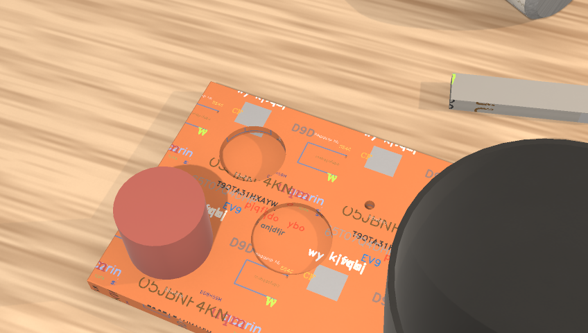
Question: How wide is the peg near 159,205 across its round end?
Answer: About 3.9 centimetres

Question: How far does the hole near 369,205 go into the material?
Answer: About 0.6 centimetres

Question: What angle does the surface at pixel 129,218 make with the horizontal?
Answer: About 0 deg

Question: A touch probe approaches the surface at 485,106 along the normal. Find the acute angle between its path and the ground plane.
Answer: About 1 deg

